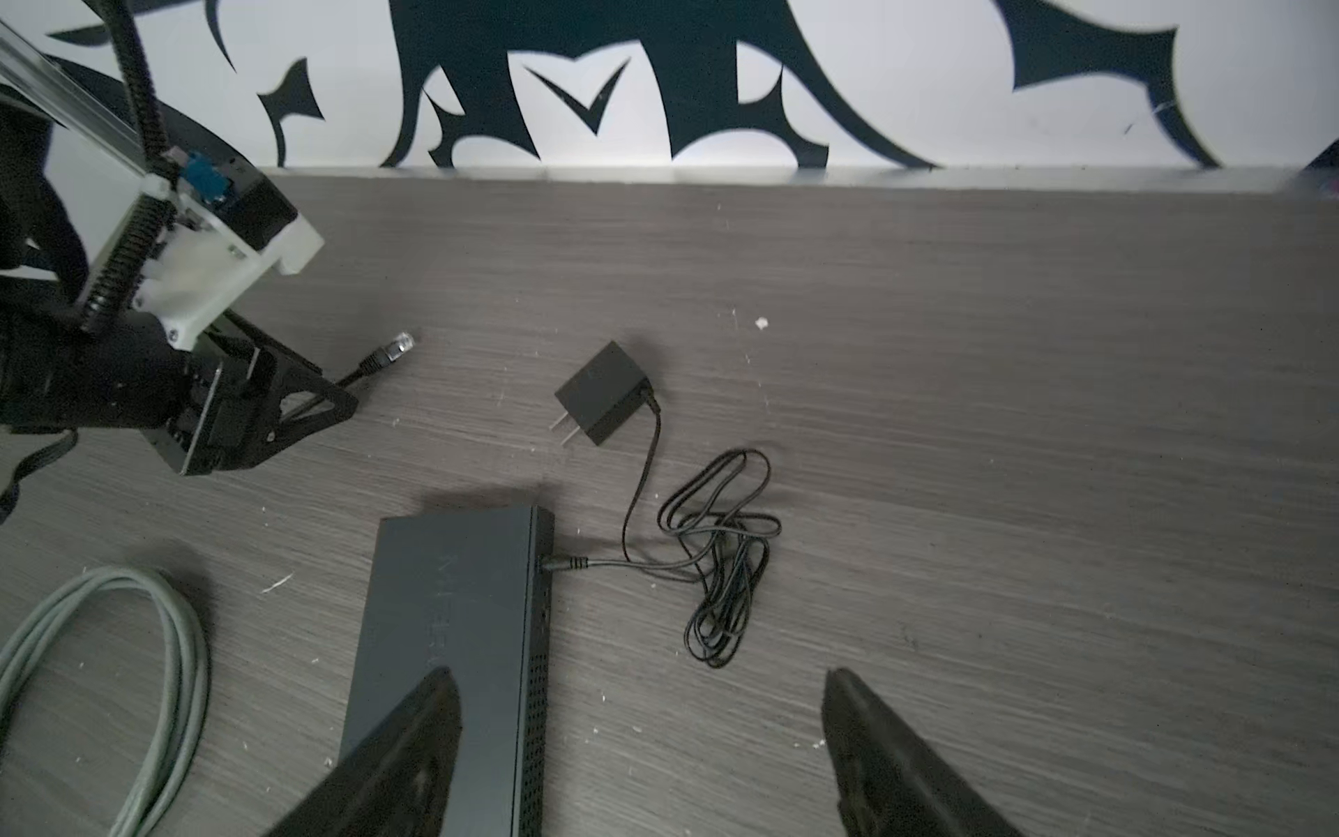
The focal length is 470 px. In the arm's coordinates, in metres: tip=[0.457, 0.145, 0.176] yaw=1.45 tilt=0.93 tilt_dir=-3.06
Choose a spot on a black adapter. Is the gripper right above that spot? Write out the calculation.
Black adapter: pixel (601, 392)
Spot straight below the gripper: (720, 666)
Error right in the image ≈ -0.056 m
Error up in the image ≈ 0.139 m
Image right, in the arm's axes = (cos(yaw), sin(yaw)) = (cos(1.45), sin(1.45)) = (0.121, 0.993)
Image up, in the arm's axes = (-sin(yaw), cos(yaw)) = (-0.993, 0.121)
Move = error right · image right + error up · image up = -0.056 · (0.121, 0.993) + 0.139 · (-0.993, 0.121) = (-0.145, -0.039) m
New position = tip + move = (0.457, 0.145) + (-0.145, -0.039) = (0.312, 0.106) m
Length of the move = √((-0.145)² + (-0.039)²) = 0.150 m
Lined up (within 0.02 m)? 0.150 ≥ 0.02, so no
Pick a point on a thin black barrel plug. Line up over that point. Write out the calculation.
Thin black barrel plug: pixel (565, 563)
Spot straight below the gripper: (720, 666)
Error right in the image ≈ -0.078 m
Error up in the image ≈ 0.049 m
Image right, in the arm's axes = (cos(yaw), sin(yaw)) = (cos(1.45), sin(1.45)) = (0.121, 0.993)
Image up, in the arm's axes = (-sin(yaw), cos(yaw)) = (-0.993, 0.121)
Move = error right · image right + error up · image up = -0.078 · (0.121, 0.993) + 0.049 · (-0.993, 0.121) = (-0.058, -0.072) m
New position = tip + move = (0.457, 0.145) + (-0.058, -0.072) = (0.399, 0.073) m
Length of the move = √((-0.058)² + (-0.072)²) = 0.092 m
Lined up already (within 0.02 m)? 0.092 ≥ 0.02, so no
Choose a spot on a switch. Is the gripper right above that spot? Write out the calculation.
Switch: pixel (450, 601)
Spot straight below the gripper: (720, 666)
Error right in the image ≈ -0.141 m
Error up in the image ≈ 0.031 m
Image right, in the arm's axes = (cos(yaw), sin(yaw)) = (cos(1.45), sin(1.45)) = (0.121, 0.993)
Image up, in the arm's axes = (-sin(yaw), cos(yaw)) = (-0.993, 0.121)
Move = error right · image right + error up · image up = -0.141 · (0.121, 0.993) + 0.031 · (-0.993, 0.121) = (-0.048, -0.136) m
New position = tip + move = (0.457, 0.145) + (-0.048, -0.136) = (0.409, 0.009) m
Length of the move = √((-0.048)² + (-0.136)²) = 0.144 m
Lined up (within 0.02 m)? 0.144 ≥ 0.02, so no
